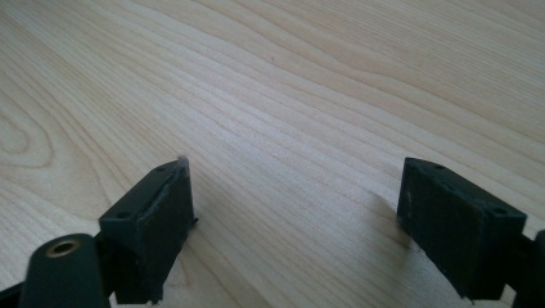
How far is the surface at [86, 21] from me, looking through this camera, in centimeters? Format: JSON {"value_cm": 19.0}
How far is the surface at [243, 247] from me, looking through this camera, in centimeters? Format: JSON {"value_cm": 12.6}
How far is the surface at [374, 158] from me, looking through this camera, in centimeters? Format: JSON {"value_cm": 14.6}
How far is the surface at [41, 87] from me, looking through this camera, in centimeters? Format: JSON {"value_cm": 16.4}
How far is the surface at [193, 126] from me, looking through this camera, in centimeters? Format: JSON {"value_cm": 15.4}
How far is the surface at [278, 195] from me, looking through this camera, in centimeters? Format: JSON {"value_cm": 13.7}
